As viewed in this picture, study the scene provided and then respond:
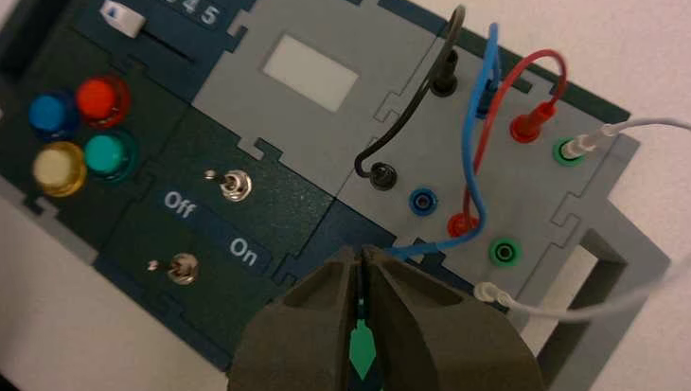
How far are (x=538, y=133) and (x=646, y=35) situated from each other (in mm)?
160

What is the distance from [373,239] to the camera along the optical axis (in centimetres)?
20.3

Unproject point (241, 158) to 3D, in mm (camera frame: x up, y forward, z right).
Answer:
(20, 217, -57)

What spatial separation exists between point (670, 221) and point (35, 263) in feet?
1.586

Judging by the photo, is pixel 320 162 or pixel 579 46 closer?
pixel 320 162

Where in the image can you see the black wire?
(407, 115)

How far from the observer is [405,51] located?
0.209m

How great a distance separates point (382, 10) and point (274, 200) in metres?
0.116

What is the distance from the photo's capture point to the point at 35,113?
229 mm

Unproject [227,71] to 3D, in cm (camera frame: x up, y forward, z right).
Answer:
(7.0, 22.3, -6.6)

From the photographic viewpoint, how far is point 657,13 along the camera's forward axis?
277 millimetres

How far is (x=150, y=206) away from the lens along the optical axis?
223 millimetres

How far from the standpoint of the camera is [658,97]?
0.893ft

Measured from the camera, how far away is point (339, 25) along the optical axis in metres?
0.216

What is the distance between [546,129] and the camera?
0.196 m

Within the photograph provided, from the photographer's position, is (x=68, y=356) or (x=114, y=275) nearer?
(x=114, y=275)

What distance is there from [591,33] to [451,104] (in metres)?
0.156

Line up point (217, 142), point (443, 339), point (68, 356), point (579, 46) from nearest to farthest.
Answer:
point (443, 339) < point (217, 142) < point (579, 46) < point (68, 356)
